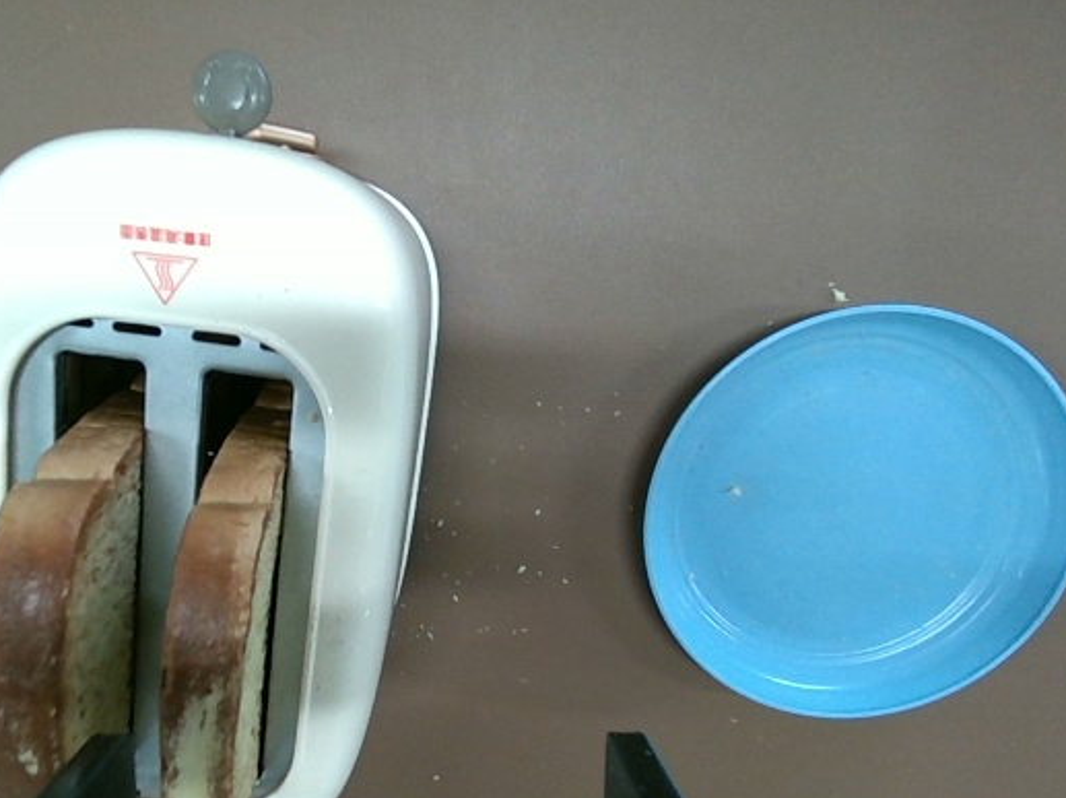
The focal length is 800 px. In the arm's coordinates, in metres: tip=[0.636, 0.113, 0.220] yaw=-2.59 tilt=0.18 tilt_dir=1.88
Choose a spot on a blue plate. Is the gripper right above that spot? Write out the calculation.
Blue plate: at (862, 502)
Going straight down, the gripper lands at: (401, 580)
Offset right in the image ≈ 0.209 m
Offset up in the image ≈ -0.024 m (measured in the arm's xy plane; from this camera angle, the point appears above the landing spot)
Image right, in the arm's axes = (cos(yaw), sin(yaw)) = (cos(-2.59), sin(-2.59)) = (-0.852, -0.524)
Image up, in the arm's axes = (-sin(yaw), cos(yaw)) = (0.524, -0.852)
Move = offset right * image right + offset up * image up = 0.209 * (-0.852, -0.524) + (-0.024) * (0.524, -0.852) = (-0.191, -0.089) m
New position = tip + move = (0.636, 0.113) + (-0.191, -0.089) = (0.445, 0.024) m
Length of the move = sqrt((-0.191)^2 + (-0.089)^2) = 0.211 m
Lined up (within 0.02 m)? 0.211 >= 0.02, so no
